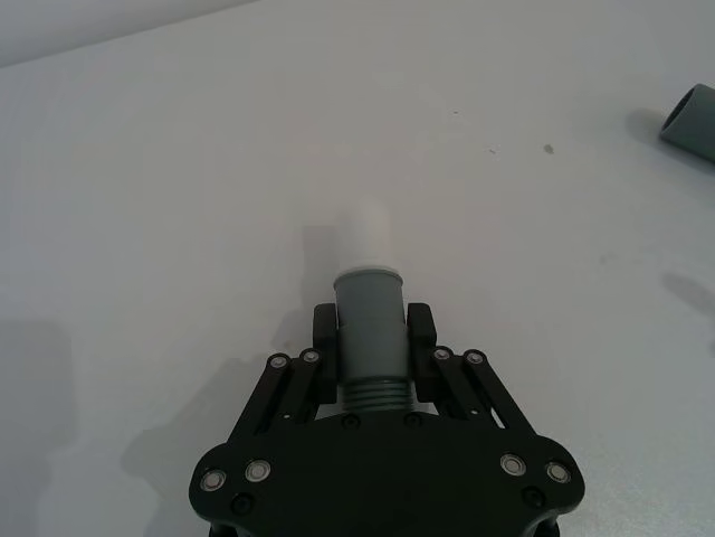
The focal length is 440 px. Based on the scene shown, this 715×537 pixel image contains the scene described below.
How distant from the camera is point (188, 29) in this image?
11.24 inches

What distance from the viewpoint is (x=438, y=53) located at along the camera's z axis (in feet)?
0.871

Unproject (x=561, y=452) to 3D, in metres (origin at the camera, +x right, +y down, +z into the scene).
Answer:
(0.051, 0.045, 0.108)

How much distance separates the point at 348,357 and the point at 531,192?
12.6 cm

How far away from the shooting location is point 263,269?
0.200 m

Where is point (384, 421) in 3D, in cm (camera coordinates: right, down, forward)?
(0.8, 4.1, 12.0)

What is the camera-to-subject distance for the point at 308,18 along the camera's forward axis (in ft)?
0.949

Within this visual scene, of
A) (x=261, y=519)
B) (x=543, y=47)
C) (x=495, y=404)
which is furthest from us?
(x=543, y=47)

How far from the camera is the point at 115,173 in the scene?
8.87 inches

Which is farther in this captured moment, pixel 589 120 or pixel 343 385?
pixel 589 120

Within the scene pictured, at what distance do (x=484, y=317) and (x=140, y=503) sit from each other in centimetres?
14.6

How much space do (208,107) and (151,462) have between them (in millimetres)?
186

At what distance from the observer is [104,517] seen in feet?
0.496

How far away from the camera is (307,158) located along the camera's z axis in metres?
0.230

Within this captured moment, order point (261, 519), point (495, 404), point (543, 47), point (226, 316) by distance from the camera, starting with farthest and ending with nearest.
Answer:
point (543, 47) → point (226, 316) → point (495, 404) → point (261, 519)

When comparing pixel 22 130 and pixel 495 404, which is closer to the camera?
pixel 495 404

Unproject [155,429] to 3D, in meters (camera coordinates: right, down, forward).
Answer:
(-0.076, 0.060, 0.166)

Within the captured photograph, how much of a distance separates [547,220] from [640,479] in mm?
111

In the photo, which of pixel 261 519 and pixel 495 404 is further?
pixel 495 404

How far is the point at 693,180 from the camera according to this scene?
22.9 centimetres

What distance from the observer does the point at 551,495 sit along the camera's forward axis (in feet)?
0.327

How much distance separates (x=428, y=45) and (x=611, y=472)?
0.244 metres

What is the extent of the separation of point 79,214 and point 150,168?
0.040 meters
